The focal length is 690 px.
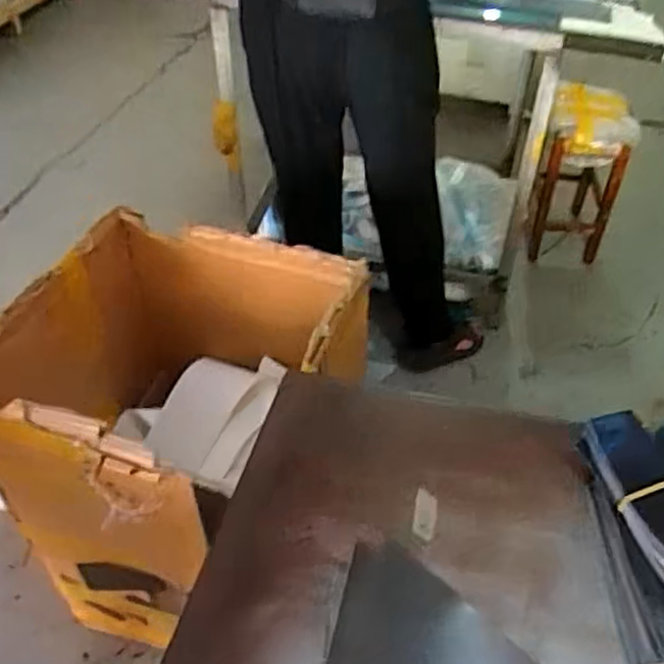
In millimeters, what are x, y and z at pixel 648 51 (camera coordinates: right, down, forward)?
(635, -564, 1330)

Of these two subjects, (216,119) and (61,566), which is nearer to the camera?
(61,566)

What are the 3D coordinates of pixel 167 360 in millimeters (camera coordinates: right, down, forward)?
(-302, 54, 1334)

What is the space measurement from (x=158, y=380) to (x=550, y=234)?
53.98 inches

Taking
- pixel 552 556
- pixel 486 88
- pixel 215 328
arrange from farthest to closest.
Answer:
pixel 486 88 → pixel 215 328 → pixel 552 556

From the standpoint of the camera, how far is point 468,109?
109.97 inches

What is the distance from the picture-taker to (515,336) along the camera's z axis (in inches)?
74.93

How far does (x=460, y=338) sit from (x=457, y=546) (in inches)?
48.41

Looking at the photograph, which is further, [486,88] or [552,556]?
[486,88]

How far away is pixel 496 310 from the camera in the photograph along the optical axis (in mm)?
1908

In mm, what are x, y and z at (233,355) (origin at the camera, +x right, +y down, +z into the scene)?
(-181, 44, 1320)

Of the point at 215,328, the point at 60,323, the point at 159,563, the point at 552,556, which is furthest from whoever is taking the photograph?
the point at 215,328

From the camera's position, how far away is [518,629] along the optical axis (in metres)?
0.523

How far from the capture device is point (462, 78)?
8.394 ft

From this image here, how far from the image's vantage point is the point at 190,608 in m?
0.543

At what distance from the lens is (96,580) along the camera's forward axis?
1169 millimetres

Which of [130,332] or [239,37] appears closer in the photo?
[130,332]

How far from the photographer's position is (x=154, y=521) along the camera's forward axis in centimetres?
92.2

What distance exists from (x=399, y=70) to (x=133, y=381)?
2.719 feet

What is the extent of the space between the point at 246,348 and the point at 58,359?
12.15 inches

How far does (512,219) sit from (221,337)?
854mm

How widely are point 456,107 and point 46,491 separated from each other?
2.261m

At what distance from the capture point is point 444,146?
275.7 cm
